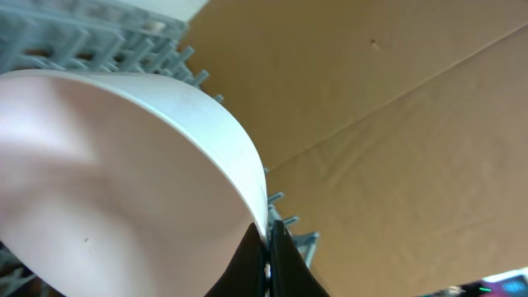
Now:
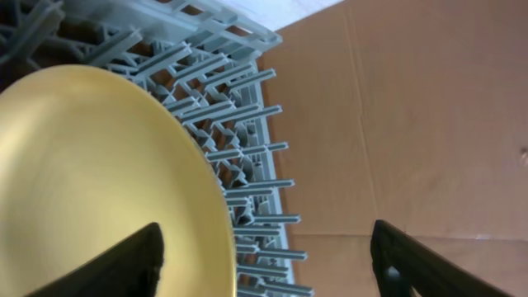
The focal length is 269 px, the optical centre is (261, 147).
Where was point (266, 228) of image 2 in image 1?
hidden
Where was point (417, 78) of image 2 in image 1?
[294, 21]
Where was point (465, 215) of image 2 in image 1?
[361, 101]
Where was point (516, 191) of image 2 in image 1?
[380, 71]
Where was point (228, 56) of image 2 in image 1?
[152, 50]
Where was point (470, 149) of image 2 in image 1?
[345, 55]
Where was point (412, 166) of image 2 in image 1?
[316, 83]
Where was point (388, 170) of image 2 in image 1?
[302, 93]
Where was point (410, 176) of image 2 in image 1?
[318, 91]
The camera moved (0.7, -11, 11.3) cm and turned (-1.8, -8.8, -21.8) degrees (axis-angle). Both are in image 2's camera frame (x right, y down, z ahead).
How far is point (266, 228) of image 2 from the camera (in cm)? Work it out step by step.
Match in image 1: hidden, so can't triangulate
Estimated depth ≈ 41.1 cm
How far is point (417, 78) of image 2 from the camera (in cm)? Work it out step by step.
Match in image 1: (294, 21)
Lens distortion: small
Corrected for the turn = (294, 21) rotated by (1.8, 8.8, 21.8) degrees = (387, 35)
Parallax in y = 35 - 78 = -43 px
Pixels from centre = 35 - 147 = -112 px
Depth = (focal length · move down - pixels from centre · move ahead) / parallax = (269 · (-11) - (-112) · 11.3) / (-43) = (-2959 - (-1265.6)) / (-43) = -1693.4 / (-43) = 39.4 cm
